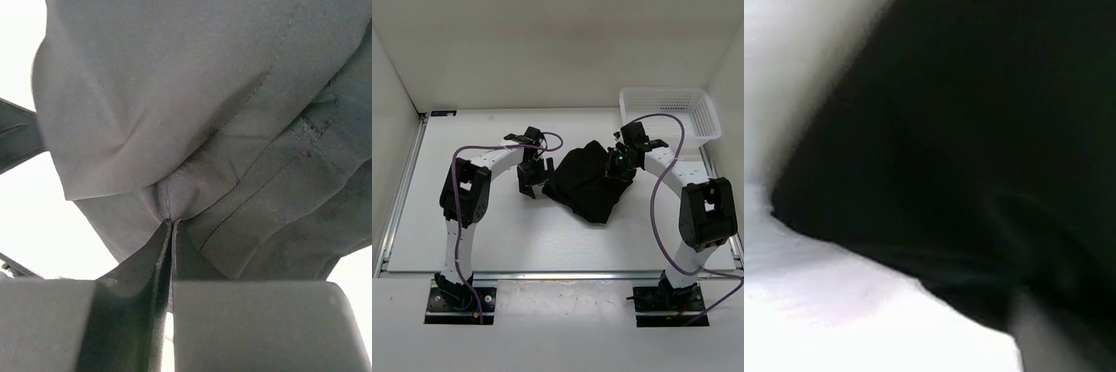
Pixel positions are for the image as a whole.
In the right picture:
larger camera distance point column 1030, row 56 or point column 985, row 276 ... Point column 985, row 276
point column 800, row 295 or point column 851, row 217 in front ... Point column 851, row 217
camera-to-point column 959, row 168 distance ... 132 mm
measured depth of point column 988, row 82 ... 122 mm
sensor-to-point column 865, row 87 distance ... 120 mm
